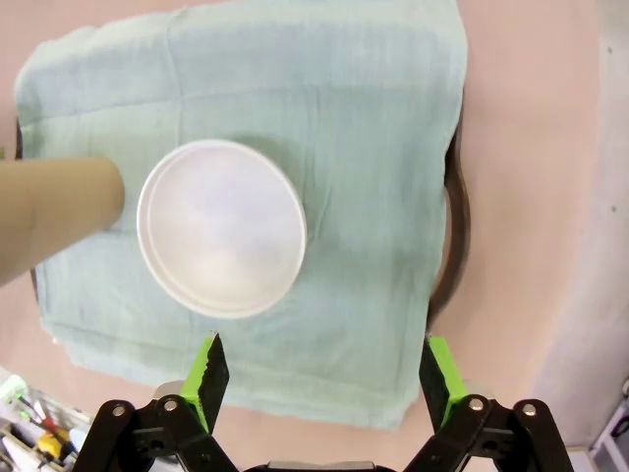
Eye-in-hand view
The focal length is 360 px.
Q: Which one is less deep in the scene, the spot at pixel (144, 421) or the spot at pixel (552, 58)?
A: the spot at pixel (144, 421)
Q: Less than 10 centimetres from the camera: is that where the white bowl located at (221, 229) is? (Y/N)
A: N
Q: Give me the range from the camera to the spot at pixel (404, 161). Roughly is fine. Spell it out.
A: twenty-three centimetres
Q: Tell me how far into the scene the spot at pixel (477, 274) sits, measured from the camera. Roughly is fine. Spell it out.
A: twenty-six centimetres
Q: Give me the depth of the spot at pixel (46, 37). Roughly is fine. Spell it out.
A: twenty-four centimetres
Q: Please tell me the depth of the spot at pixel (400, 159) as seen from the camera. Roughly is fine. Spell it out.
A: twenty-three centimetres
